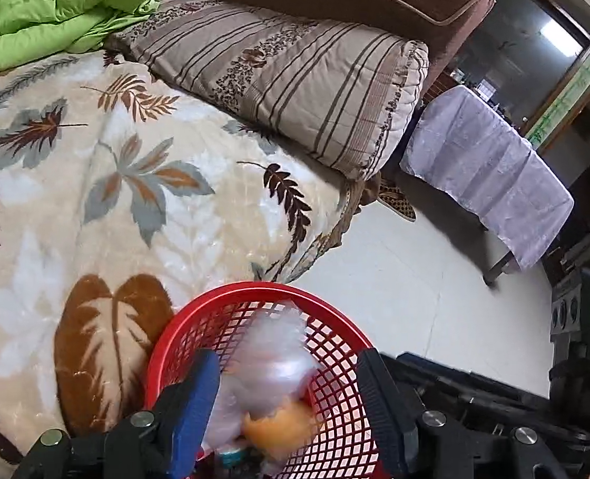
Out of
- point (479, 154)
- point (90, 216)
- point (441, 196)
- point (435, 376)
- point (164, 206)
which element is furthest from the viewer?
point (441, 196)

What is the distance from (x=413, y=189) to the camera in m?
1.99

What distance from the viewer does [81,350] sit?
0.17 metres

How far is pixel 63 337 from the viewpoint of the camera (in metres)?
0.17

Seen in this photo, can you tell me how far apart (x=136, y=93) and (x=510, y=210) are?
5.976 feet

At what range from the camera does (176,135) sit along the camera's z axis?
0.39 m

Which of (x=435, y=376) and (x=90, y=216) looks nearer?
(x=435, y=376)

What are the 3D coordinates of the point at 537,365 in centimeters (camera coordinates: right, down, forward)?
(144.2, 69.5, 140.3)

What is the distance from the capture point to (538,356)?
1482 millimetres

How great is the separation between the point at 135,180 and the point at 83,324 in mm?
164

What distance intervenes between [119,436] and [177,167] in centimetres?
32.0

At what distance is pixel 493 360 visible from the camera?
119.9cm

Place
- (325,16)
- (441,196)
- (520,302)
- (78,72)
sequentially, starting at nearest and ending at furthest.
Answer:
1. (78,72)
2. (325,16)
3. (520,302)
4. (441,196)

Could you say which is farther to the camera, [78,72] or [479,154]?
[479,154]

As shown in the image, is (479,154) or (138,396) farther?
(479,154)

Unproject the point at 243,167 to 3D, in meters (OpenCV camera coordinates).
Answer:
(-0.064, -0.092, 0.397)

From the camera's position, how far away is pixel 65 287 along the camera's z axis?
186 mm

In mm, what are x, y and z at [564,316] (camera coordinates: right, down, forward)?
(174, 44, 150)

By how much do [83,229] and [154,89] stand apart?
1.126ft

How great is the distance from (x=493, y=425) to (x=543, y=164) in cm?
180.9

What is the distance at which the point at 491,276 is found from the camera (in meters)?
1.70

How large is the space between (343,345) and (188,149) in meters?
0.29

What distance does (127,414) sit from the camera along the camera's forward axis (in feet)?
0.60
